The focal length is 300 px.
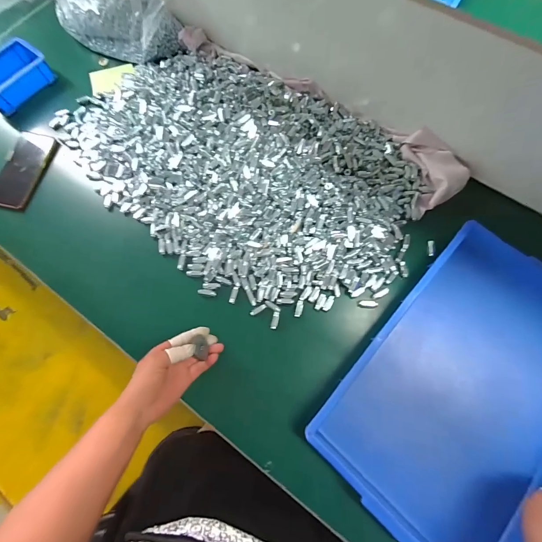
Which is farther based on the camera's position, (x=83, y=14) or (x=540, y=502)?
(x=83, y=14)

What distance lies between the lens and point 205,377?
19.36 inches

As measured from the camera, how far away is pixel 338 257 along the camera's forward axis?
51.3 cm

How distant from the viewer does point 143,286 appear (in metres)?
0.653

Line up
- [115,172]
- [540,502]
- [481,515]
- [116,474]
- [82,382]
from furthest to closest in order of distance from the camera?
[82,382] → [115,172] → [481,515] → [540,502] → [116,474]

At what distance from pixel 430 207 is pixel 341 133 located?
0.697 feet

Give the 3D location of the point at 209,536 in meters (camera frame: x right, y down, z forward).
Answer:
(-0.041, 0.173, 0.210)

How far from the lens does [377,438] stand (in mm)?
446

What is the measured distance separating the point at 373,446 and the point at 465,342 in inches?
8.47

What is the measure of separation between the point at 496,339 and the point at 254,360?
379 mm

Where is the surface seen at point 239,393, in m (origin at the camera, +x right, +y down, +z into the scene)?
(-0.052, 0.192, 0.493)

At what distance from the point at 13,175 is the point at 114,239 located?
22.5cm

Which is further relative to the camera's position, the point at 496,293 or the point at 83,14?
the point at 83,14

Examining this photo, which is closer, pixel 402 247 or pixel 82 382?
pixel 402 247

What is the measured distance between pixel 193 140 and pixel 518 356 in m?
0.630

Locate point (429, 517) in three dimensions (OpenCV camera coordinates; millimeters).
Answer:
(205, 318, 424)

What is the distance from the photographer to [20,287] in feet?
4.325

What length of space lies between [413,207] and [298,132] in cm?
25.0

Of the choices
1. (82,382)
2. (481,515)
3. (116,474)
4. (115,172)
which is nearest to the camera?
(116,474)

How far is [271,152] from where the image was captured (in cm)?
49.6

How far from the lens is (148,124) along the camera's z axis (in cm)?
54.0

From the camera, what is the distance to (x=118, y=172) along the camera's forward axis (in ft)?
1.826

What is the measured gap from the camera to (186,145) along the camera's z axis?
512mm
